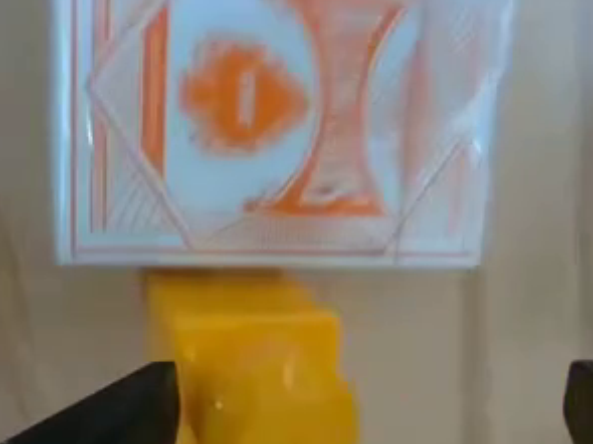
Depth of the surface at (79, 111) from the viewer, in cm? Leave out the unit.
11.8
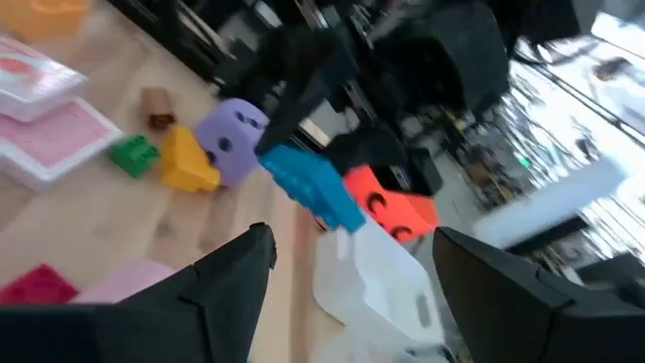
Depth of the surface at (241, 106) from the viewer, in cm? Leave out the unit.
39.1
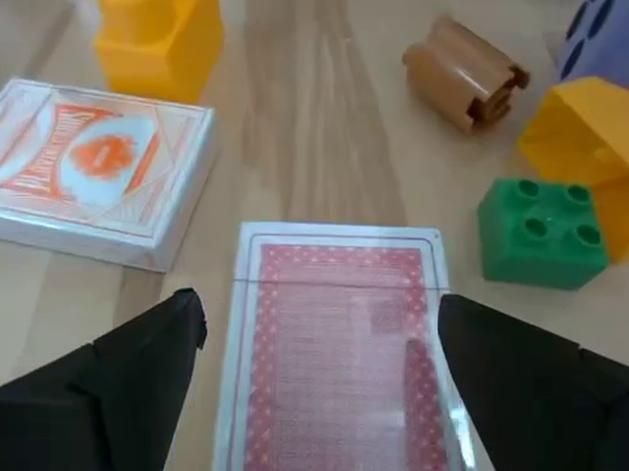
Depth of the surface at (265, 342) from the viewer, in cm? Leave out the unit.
14.0
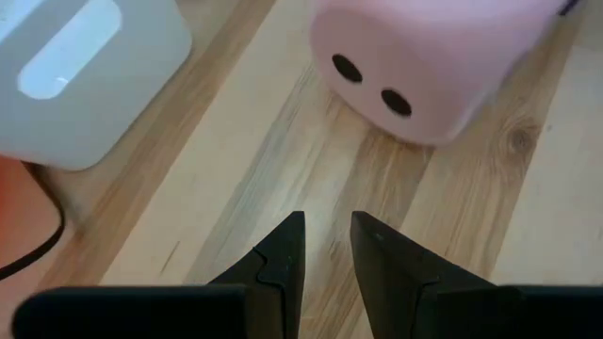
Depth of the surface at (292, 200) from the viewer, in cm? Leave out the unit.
16.3
